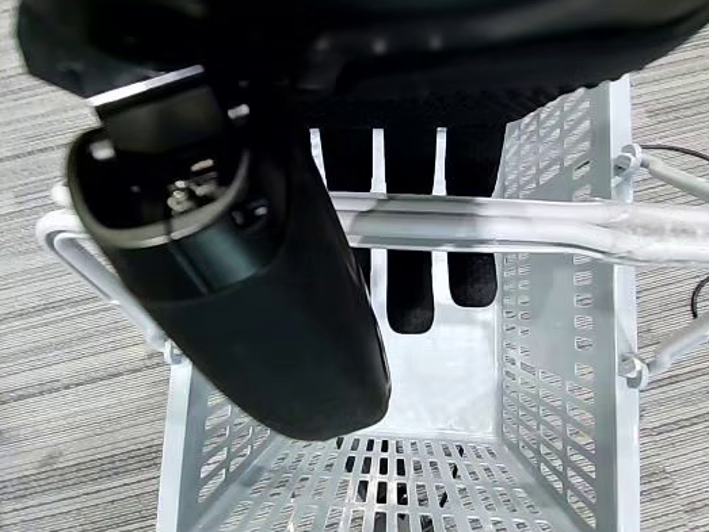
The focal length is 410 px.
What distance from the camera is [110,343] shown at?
656mm

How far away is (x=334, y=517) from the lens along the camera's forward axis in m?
0.298

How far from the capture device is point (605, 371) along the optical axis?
237 millimetres

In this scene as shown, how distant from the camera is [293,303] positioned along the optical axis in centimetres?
6.5

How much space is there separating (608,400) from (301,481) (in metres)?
0.212

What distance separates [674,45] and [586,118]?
0.218m

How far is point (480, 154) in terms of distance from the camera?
11.3cm

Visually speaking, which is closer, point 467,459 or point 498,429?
point 467,459

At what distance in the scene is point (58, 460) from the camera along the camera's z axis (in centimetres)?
61.2

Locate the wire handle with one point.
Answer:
(556, 219)

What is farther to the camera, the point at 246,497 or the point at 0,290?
the point at 0,290

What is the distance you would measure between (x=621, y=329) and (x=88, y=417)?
69.5 centimetres

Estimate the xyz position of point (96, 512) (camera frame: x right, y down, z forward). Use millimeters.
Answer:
(-349, 336, 586)

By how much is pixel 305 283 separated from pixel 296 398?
29 mm

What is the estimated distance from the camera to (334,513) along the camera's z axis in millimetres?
303

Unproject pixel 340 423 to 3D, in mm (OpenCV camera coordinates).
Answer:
(-3, 38, 99)

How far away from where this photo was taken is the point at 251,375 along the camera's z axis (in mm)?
73

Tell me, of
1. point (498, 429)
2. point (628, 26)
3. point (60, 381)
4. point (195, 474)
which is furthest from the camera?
point (60, 381)
